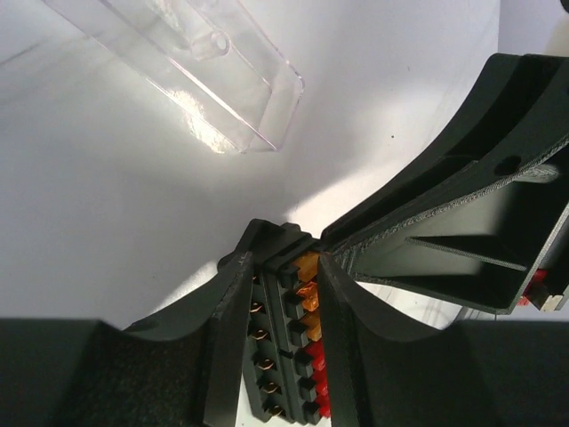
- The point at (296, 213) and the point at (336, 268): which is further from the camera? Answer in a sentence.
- Given the point at (296, 213) and the point at (336, 268), the farther one from the lens is the point at (296, 213).
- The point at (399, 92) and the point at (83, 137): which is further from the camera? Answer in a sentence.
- Given the point at (399, 92) and the point at (83, 137), the farther one from the lens is the point at (399, 92).
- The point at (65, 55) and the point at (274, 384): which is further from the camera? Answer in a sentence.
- Given the point at (65, 55) and the point at (274, 384), the farther one from the lens is the point at (274, 384).
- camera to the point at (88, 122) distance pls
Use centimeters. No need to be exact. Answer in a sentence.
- The estimated depth of the point at (88, 122) from the camera is 11 centimetres.
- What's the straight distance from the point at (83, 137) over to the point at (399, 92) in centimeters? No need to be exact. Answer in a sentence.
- From the point at (83, 137) to the point at (399, 92) it is 24 centimetres.
